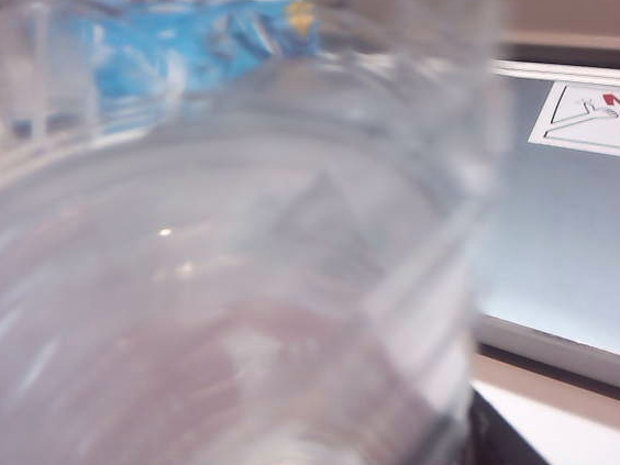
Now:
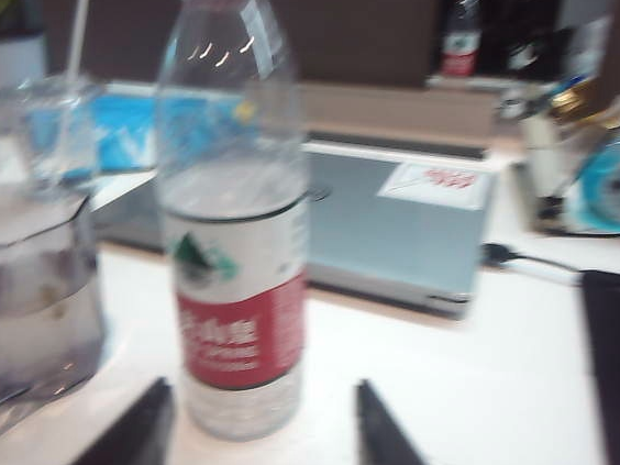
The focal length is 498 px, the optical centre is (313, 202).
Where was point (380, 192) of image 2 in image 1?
[532, 137]
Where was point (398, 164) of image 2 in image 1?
[550, 83]
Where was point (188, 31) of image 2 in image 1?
out of view
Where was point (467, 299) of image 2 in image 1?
out of view
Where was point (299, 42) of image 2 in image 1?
out of view
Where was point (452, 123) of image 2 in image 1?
[619, 16]
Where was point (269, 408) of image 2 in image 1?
out of view
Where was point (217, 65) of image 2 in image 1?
out of view
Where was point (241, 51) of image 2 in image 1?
out of view
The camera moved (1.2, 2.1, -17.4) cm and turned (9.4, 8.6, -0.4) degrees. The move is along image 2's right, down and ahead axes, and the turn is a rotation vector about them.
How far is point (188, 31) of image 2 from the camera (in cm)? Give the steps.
Match in image 1: out of view, so can't triangulate
Depth ~ 17.9 cm
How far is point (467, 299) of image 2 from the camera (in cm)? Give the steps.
Match in image 1: out of view, so can't triangulate
Depth ~ 32.5 cm
